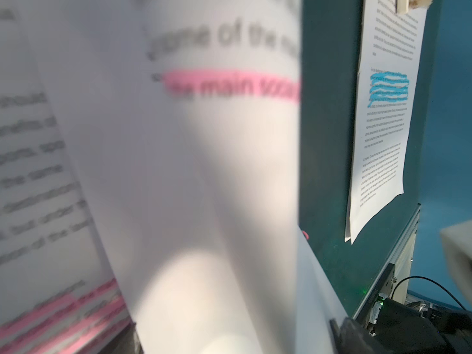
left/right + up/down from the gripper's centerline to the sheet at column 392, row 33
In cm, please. Right by 15.8cm and up by 13.2cm.
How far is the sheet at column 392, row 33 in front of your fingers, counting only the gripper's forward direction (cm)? Approx. 21.3cm.
